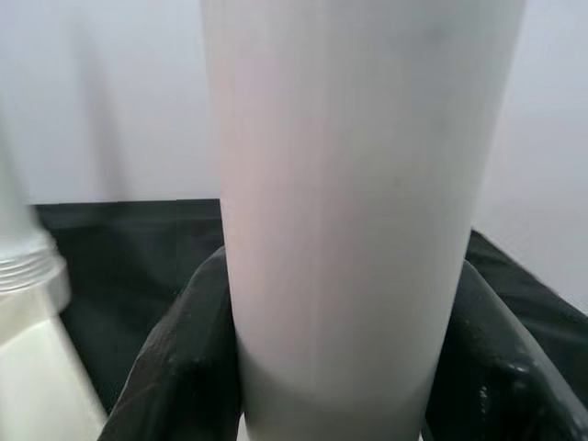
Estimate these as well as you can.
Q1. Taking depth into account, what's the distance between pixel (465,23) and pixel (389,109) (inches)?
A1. 0.5in

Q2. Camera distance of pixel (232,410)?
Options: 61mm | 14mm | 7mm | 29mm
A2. 61mm

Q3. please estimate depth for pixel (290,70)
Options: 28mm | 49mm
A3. 49mm

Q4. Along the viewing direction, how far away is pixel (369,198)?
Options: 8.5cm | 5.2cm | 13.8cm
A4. 5.2cm

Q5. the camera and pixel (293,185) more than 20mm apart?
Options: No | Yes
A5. Yes

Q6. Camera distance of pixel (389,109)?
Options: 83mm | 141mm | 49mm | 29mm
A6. 49mm

